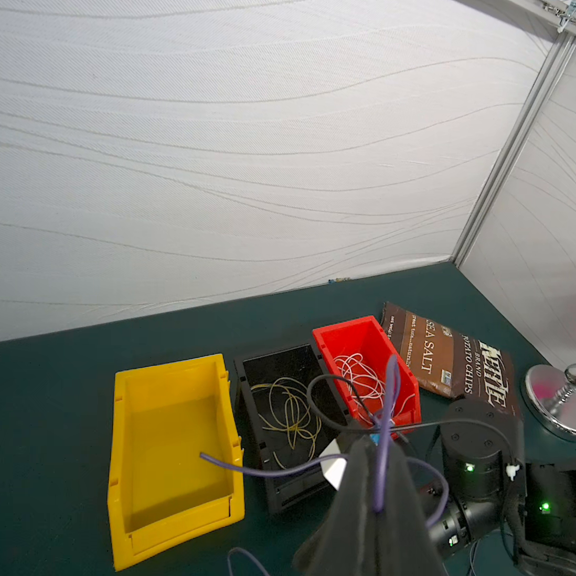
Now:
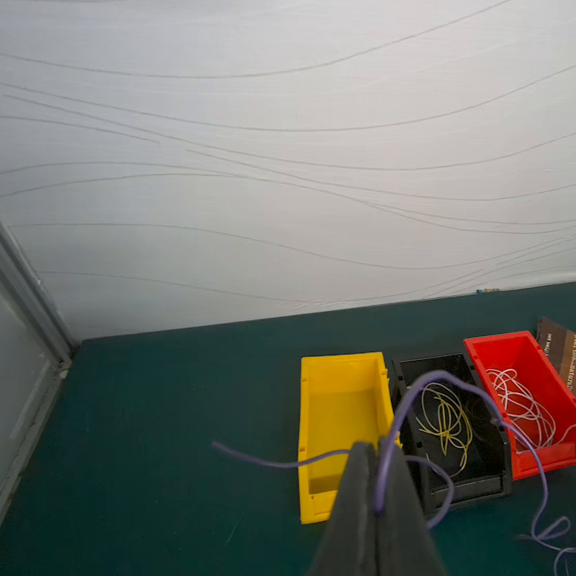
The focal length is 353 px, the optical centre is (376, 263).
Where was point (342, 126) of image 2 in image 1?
[160, 96]
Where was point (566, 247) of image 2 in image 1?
[406, 237]
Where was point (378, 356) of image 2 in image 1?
[217, 358]
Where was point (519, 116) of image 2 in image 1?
[358, 110]
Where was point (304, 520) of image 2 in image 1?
[119, 565]
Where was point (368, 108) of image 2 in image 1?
[192, 80]
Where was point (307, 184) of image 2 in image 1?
[115, 162]
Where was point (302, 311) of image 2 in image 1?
[122, 316]
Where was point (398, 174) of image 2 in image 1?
[235, 159]
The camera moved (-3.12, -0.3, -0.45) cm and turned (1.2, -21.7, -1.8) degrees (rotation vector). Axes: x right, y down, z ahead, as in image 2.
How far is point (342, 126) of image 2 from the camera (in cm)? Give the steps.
In image 1: (160, 96)
Lens distortion: small, but non-square pixels can throw off triangulation
Estimated depth ≈ 50.5 cm
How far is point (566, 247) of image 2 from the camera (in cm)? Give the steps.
In image 1: (406, 237)
Lens distortion: small
Corrected for the turn = (406, 237) rotated by (-1.2, 21.7, 1.8) degrees = (553, 245)
Parallax in x = 553 − 566 = -13 px
Pixels from centre = 553 − 376 = 177 px
Depth = (focal length × move right − pixels from centre × move ahead) / parallax = (353 × (-3.12) − 177 × (-0.45)) / (-13) = (-1101.36 − (-79.65)) / (-13) = -1021.71 / (-13) = 78.6 cm
